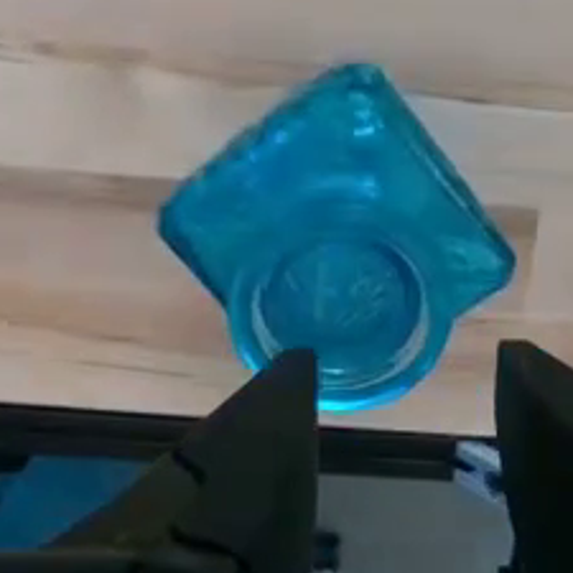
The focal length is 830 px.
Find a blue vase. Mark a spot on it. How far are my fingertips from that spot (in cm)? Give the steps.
Where the fingertips would meet: at (408, 378), depth ≈ 10.9 cm
Blue vase: at (327, 225), depth ≈ 18.1 cm
Forward = object depth - fingertip depth = 18.1 - 10.9 = 7.2 cm
Right of the fingertips ≈ -1.1 cm
Down from the fingertips ≈ -2.1 cm
Straight-line distance = sqrt(forward^2 + right^2 + down^2) = sqrt(7.2^2 + (-1.1)^2 + (-2.1)^2) = 7.6 cm
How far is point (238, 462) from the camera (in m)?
0.071
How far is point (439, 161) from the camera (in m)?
0.195
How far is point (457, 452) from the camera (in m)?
0.327
